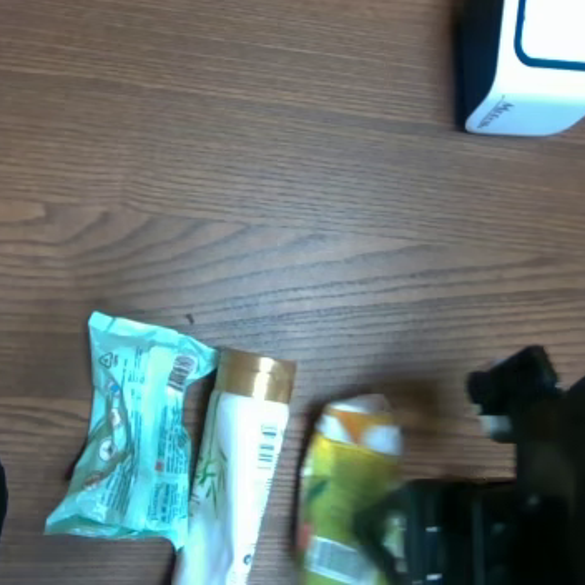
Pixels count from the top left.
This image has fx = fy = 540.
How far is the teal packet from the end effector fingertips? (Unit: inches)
9.3 inches from the fingertips.
